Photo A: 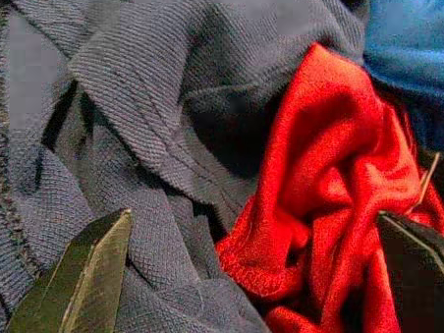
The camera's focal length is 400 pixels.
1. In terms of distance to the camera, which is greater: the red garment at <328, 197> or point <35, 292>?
The red garment at <328, 197>
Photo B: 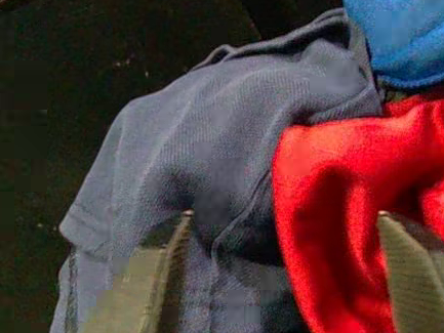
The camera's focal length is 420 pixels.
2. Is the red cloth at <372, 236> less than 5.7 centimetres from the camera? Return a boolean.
False
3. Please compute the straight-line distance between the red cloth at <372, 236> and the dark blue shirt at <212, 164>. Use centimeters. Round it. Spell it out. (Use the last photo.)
Five centimetres
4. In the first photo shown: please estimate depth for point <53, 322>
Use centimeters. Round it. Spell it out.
Six centimetres
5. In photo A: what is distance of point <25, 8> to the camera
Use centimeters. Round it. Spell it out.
Thirteen centimetres
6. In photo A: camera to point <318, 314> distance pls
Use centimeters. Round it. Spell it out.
Fourteen centimetres
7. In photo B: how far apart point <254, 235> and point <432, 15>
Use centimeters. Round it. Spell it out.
Nine centimetres
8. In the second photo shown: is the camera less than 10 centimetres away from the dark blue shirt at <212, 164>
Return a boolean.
False
